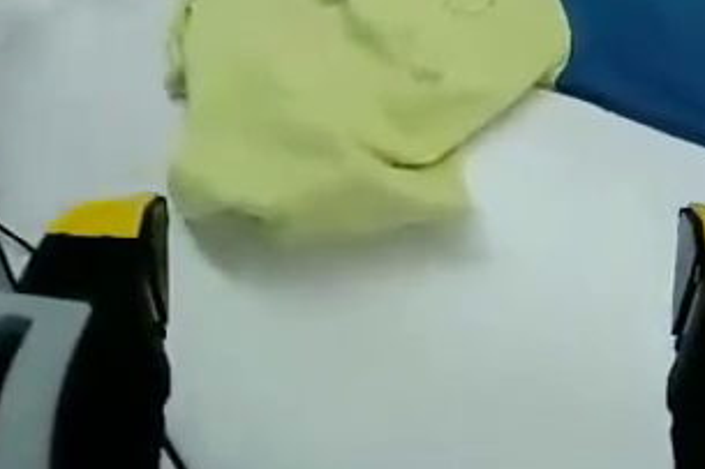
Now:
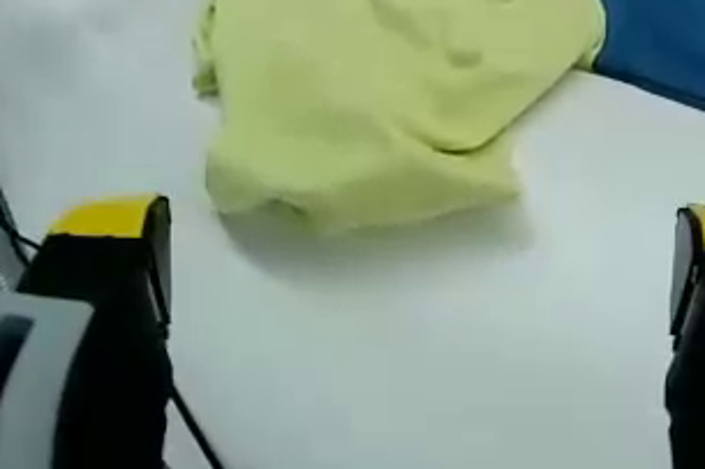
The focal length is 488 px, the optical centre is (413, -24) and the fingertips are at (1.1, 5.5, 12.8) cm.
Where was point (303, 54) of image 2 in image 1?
[270, 62]
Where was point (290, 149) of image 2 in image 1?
[250, 157]
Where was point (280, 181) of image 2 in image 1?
[240, 189]
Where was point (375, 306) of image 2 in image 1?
[333, 313]
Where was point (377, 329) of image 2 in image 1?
[335, 336]
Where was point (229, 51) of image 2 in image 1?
[200, 56]
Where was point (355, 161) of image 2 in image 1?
[313, 173]
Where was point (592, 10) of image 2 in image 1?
[558, 27]
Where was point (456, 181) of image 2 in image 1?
[410, 196]
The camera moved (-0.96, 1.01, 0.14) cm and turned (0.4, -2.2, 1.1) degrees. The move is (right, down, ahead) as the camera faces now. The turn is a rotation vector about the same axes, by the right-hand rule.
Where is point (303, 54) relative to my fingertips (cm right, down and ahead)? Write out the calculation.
Match in image 1: (270, 62)
Lens distortion: too large to triangulate
Depth ≈ 32.0 cm
Right of the camera ≈ -7.4 cm
Down from the camera ≈ 5.2 cm
Offset = (right, down, depth) - fingertips = (-7.4, 5.2, 32.0) - (1.1, 5.5, 12.8) = (-8.5, -0.3, 19.2) cm
Is that point where the fingertips would close? no
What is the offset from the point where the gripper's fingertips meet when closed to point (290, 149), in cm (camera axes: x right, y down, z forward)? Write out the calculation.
Match in image 1: (250, 157)
Lens distortion: too large to triangulate
Depth ≈ 19.9 cm
Right of the camera ≈ -5.4 cm
Down from the camera ≈ 7.5 cm
Offset = (right, down, depth) - fingertips = (-5.4, 7.5, 19.9) - (1.1, 5.5, 12.8) = (-6.5, 2.0, 7.1) cm
Is that point where the fingertips would close? no
